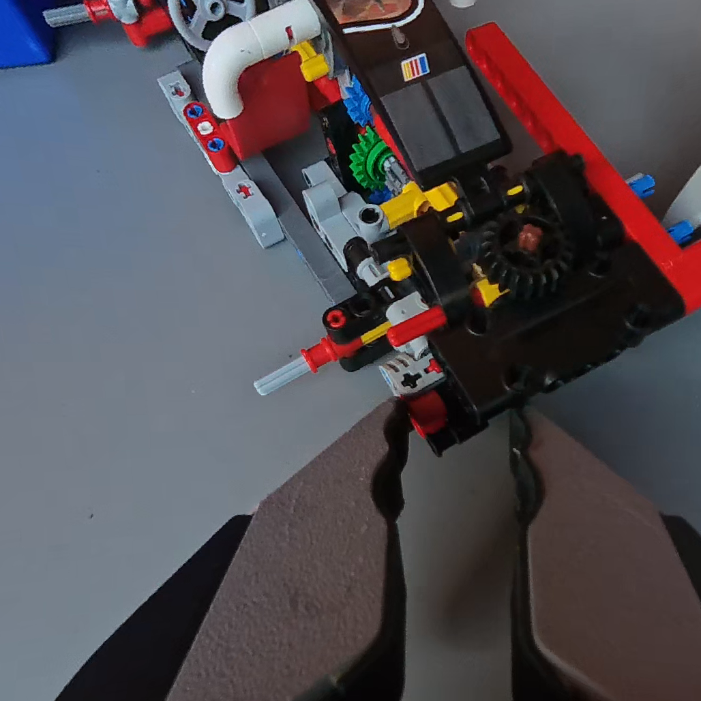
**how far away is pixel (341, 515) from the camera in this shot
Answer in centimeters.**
9.2 centimeters

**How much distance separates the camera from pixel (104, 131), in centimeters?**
24.3 centimeters

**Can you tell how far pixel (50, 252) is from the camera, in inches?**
8.6 inches

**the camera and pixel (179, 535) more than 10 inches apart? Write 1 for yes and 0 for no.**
0

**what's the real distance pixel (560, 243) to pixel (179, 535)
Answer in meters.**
0.127 meters

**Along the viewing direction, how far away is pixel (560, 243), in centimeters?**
12.0 centimeters

